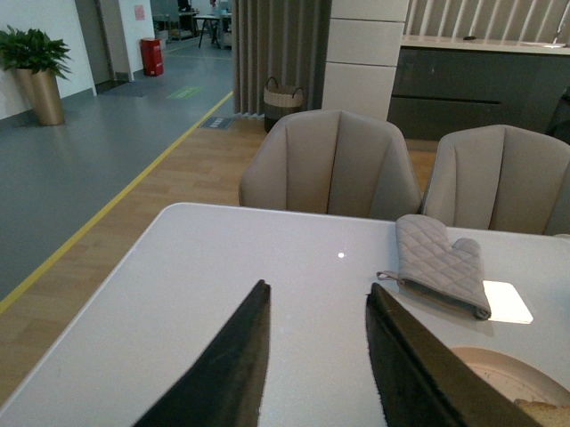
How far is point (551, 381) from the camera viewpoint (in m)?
0.43

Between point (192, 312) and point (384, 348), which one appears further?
point (192, 312)

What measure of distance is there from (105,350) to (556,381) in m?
0.58

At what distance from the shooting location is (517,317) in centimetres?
56.2

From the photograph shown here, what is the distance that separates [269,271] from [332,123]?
0.48m

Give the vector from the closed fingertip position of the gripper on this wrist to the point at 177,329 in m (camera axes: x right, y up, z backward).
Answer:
(-0.169, -0.145, -0.428)

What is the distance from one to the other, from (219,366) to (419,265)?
2.006ft

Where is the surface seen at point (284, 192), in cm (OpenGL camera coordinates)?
(0.0, 7.2, -99.5)

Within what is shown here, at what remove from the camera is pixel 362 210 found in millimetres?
996

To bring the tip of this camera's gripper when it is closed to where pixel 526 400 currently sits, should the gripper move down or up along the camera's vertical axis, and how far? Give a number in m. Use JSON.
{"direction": "down", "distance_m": 0.199}

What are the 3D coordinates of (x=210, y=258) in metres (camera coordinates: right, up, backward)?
(-0.142, -0.077, -0.684)

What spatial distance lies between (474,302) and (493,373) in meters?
0.11

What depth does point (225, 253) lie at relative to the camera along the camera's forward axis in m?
0.70

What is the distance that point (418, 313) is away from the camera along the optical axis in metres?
0.56

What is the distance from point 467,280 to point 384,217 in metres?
0.37

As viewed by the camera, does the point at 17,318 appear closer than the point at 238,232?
No

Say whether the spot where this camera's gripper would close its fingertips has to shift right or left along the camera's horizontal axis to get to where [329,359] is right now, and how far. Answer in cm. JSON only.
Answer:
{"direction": "right", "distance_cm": 5.2}

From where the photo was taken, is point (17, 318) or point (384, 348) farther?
point (17, 318)

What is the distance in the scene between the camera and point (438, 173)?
0.88m

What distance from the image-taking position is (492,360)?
1.532 ft

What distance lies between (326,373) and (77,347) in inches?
13.75

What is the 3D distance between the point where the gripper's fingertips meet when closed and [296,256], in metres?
0.59

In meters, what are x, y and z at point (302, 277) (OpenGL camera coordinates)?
(0.032, -0.105, -0.640)

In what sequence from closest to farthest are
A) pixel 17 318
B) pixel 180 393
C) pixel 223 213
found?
pixel 180 393, pixel 223 213, pixel 17 318

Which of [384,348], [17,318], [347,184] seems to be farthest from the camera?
[17,318]

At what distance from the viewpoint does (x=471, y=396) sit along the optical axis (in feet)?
0.20

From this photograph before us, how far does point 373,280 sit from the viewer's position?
63.4cm
